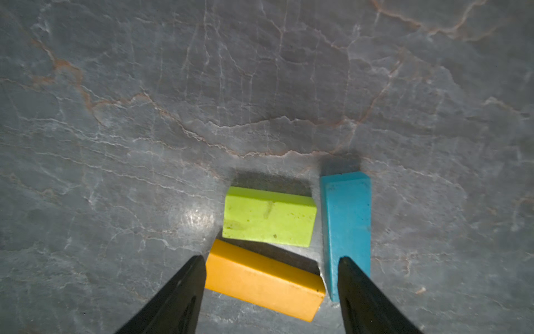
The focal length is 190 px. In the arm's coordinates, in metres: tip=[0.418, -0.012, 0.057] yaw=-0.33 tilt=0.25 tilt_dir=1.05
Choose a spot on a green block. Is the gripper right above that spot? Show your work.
Green block: pixel (264, 216)
Spot straight below the gripper: (266, 230)
Error right in the picture ≈ -0.002 m
Error up in the picture ≈ 0.010 m
Picture right, in the arm's axes = (cos(yaw), sin(yaw)) = (cos(-0.33), sin(-0.33)) = (0.946, -0.324)
Picture up, in the arm's axes = (-sin(yaw), cos(yaw)) = (0.324, 0.946)
Move = error right * picture right + error up * picture up = -0.002 * (0.946, -0.324) + 0.010 * (0.324, 0.946) = (0.001, 0.010) m
Target = tip + move = (0.418, -0.012) + (0.001, 0.010) = (0.419, -0.002) m
Distance to move = sqrt(0.001^2 + 0.010^2) = 0.010 m
Lined up (within 0.02 m)? 0.010 < 0.02, so yes
